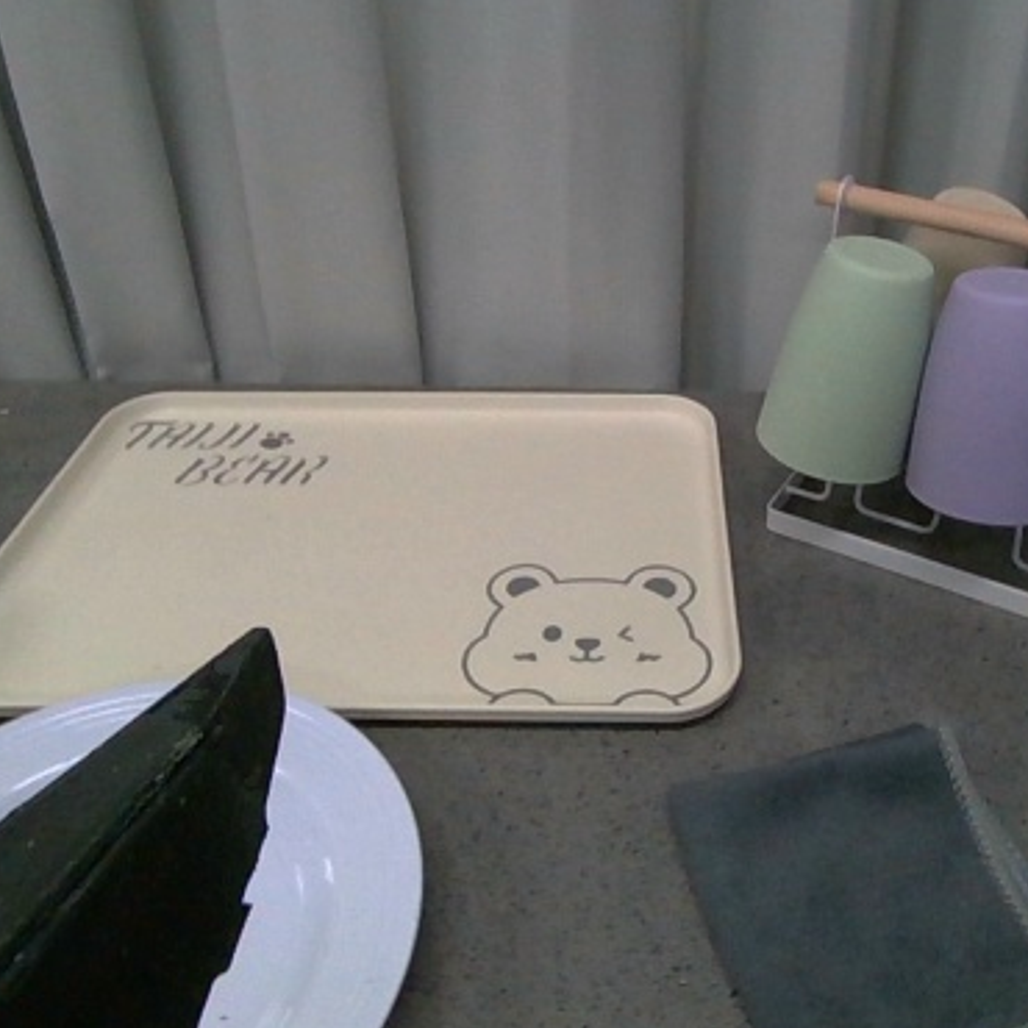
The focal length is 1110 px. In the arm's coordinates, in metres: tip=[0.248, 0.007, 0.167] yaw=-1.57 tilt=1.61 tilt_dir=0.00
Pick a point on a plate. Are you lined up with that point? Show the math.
Plate: pixel (334, 893)
Going straight down, the gripper lands: below the picture
Gap right in the picture ≈ -0.115 m
Gap up in the picture ≈ 0.186 m
Picture right, in the arm's axes = (cos(yaw), sin(yaw)) = (cos(-1.57), sin(-1.57)) = (0.001, -1.000)
Picture up, in the arm's axes = (-sin(yaw), cos(yaw)) = (1.000, 0.001)
Move = gap right × picture right + gap up × picture up = -0.115 × (0.001, -1.000) + 0.186 × (1.000, 0.001) = (0.186, 0.115) m
Goal = tip + move = (0.248, 0.007) + (0.186, 0.115) = (0.434, 0.122) m
Length of the move = √(0.186² + 0.115²) = 0.219 m
Lined up (within 0.02 m)? 0.219 ≥ 0.02, so no
